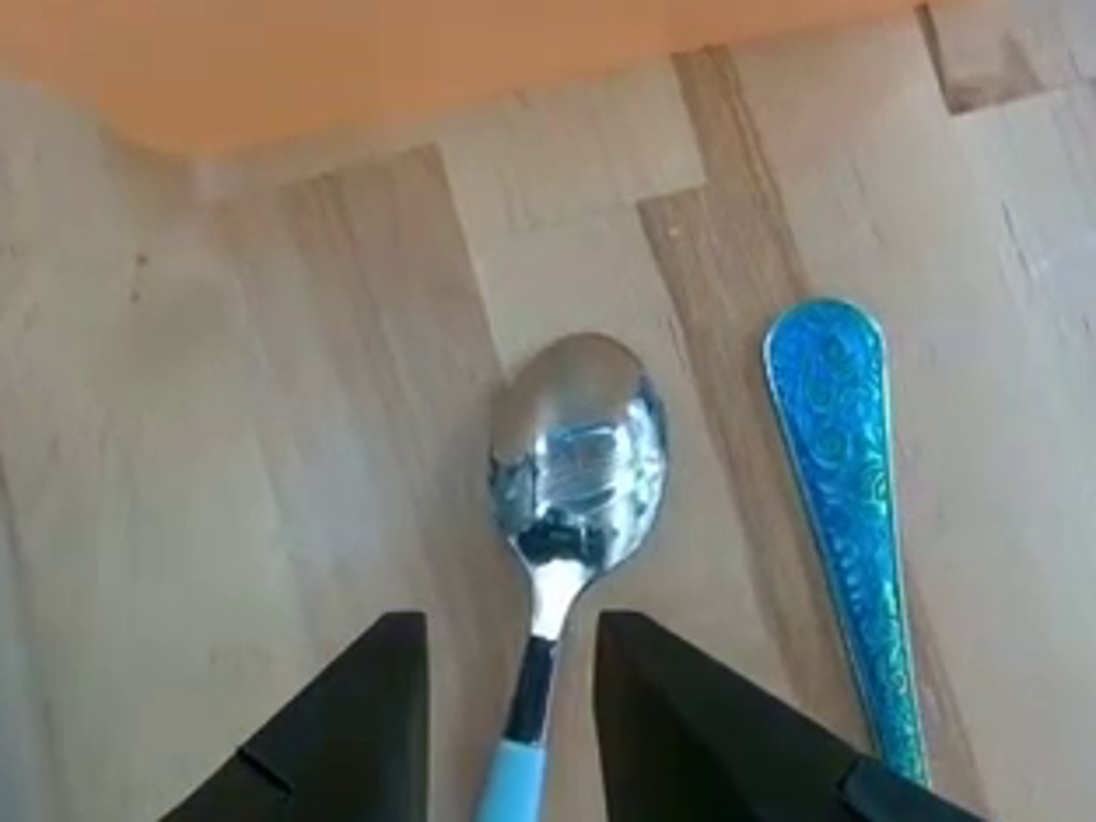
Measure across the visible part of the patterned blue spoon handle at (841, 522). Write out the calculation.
Physical span ≈ 6.7 cm
Endpoints: (819, 301), (859, 698)
Apparent span = √((859 - 819)² + (698 - 301)²) = 399 px
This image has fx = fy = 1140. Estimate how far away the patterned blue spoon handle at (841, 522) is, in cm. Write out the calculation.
Depth = focal length × physical span / apparent span = 1140 × 6.7 / 399 = 19.1 cm
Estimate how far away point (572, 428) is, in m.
0.192
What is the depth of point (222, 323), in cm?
20.0
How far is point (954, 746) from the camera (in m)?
0.189
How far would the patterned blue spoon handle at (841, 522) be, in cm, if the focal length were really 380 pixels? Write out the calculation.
Depth = focal length × physical span / apparent span = 380 × 6.7 / 399 = 6.4 cm
